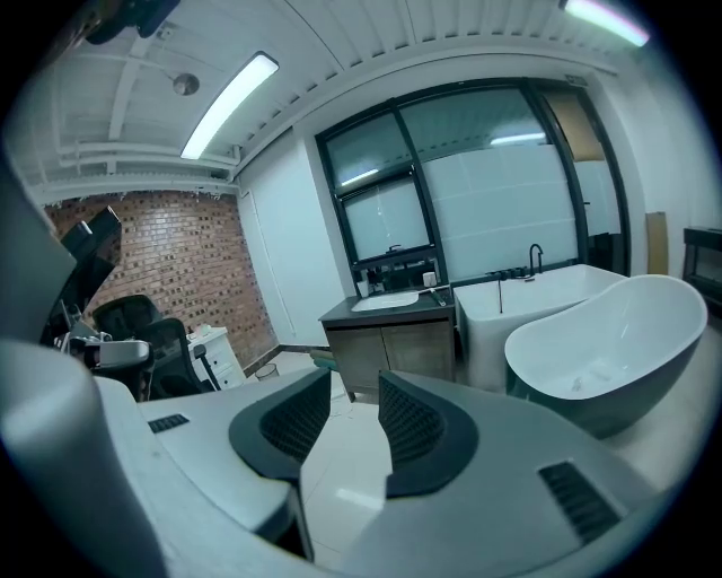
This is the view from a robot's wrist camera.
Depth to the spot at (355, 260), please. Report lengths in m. 1.87 m
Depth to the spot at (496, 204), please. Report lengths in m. 1.24 m
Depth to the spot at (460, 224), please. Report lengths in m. 1.42 m
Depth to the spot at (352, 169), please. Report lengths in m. 1.66 m
